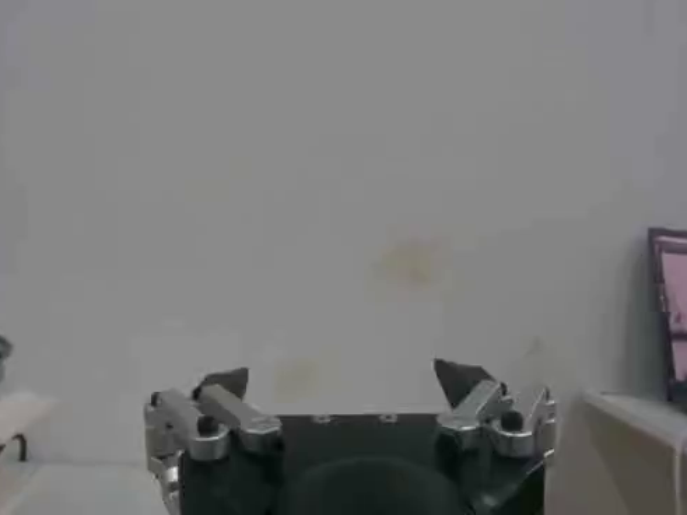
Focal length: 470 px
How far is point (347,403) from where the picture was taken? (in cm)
64.3 cm
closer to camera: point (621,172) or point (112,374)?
point (112,374)
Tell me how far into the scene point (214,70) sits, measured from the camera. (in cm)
61.5 cm
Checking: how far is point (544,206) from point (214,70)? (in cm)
49.7 cm
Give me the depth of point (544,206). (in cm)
67.5 cm
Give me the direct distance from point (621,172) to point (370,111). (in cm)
38.1 cm
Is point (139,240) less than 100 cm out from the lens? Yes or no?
yes
